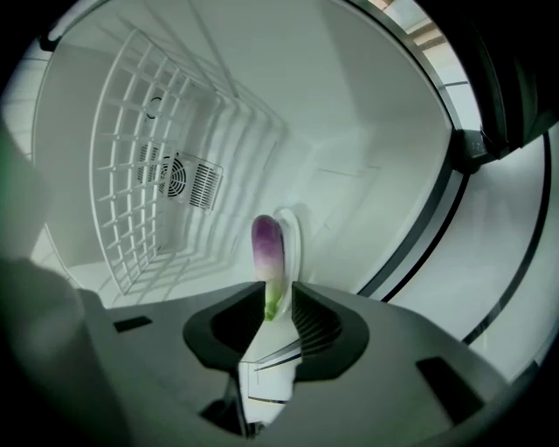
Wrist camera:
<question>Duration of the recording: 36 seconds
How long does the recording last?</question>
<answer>The recording lasts 36 seconds.</answer>
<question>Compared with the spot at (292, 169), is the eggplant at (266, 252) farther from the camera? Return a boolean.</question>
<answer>false</answer>
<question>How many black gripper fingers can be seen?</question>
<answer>Two</answer>
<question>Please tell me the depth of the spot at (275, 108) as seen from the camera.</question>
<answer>16.8 centimeters</answer>
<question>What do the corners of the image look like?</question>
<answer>The corners are dark, as in a wide-angle lens view with vignetting.</answer>
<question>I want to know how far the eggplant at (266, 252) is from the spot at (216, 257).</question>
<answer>22.1 centimeters</answer>
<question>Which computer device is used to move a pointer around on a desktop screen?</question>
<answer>A mouse</answer>
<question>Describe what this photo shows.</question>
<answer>A gripper with black fingers is reaching toward a purple, white and green vegetable-like object inside a white container. A pale curved item lies beside the object, and a white wire grid stands on the left. Vent-like slots are visible on the container's far surface.</answer>
